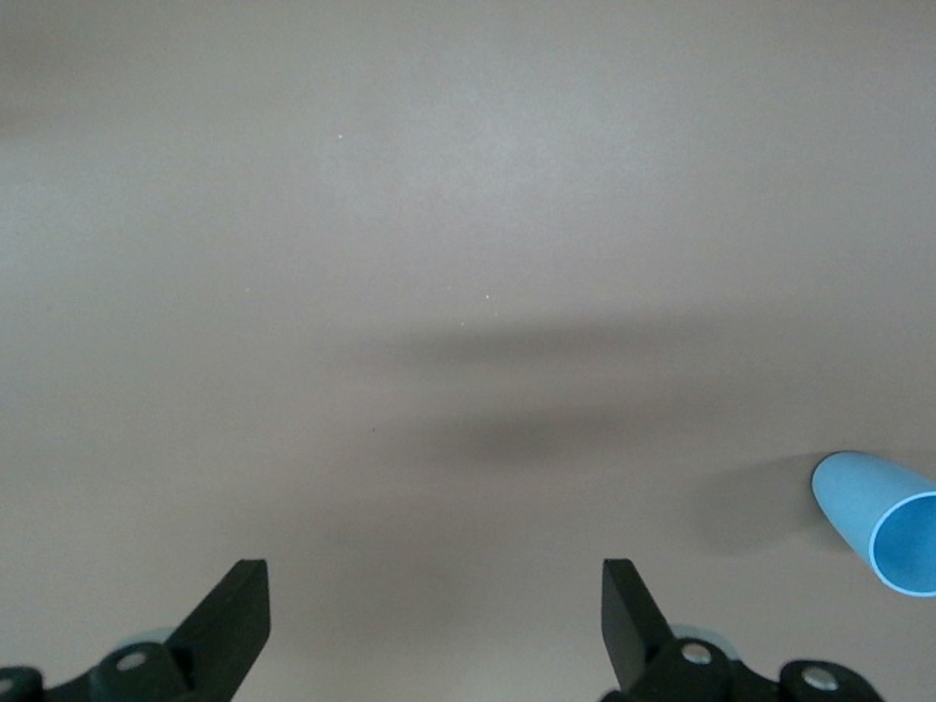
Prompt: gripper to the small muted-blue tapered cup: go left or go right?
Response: right

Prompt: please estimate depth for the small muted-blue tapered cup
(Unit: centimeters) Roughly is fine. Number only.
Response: 40

